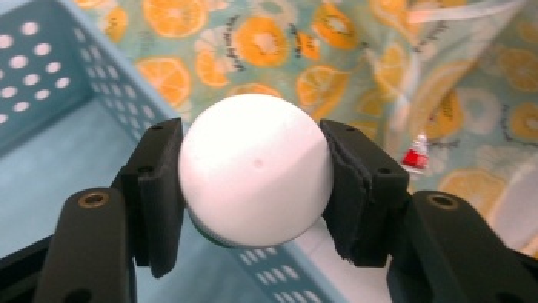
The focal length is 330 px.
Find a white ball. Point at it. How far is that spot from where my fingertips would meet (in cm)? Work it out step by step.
Where the fingertips would meet: at (242, 164), depth: about 10.8 cm
White ball: at (255, 159), depth: about 7.6 cm
Forward = object depth - fingertip depth = 7.6 - 10.8 = -3.2 cm
Right of the fingertips: about 0.2 cm
Down from the fingertips: about 0.0 cm
Distance = sqrt(forward^2 + right^2 + down^2) = sqrt((-3.2)^2 + 0.2^2 + 0.0^2) = 3.2 cm
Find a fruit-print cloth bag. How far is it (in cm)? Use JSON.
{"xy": [420, 66], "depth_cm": 17.3}
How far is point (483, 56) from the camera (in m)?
0.303
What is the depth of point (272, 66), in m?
0.268
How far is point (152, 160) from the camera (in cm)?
7.3
